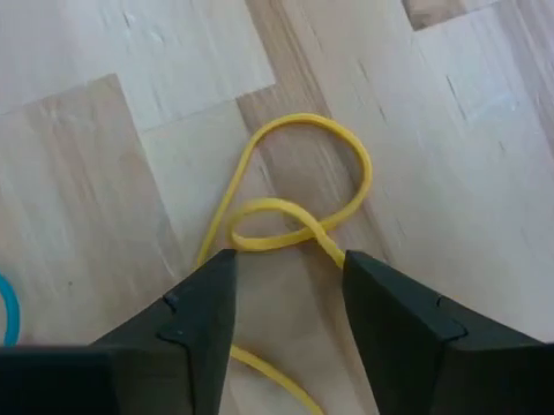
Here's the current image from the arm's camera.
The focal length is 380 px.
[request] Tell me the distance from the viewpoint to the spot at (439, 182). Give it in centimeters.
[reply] About 9.3 centimeters
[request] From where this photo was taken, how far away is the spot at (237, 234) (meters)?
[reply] About 0.089 meters
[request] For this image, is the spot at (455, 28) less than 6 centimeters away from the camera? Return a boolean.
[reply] False
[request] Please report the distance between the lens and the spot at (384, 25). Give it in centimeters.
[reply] About 9.1 centimeters
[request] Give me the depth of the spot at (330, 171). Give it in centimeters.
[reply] About 9.1 centimeters
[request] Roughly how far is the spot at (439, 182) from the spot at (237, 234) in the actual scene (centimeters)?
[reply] About 5.0 centimeters
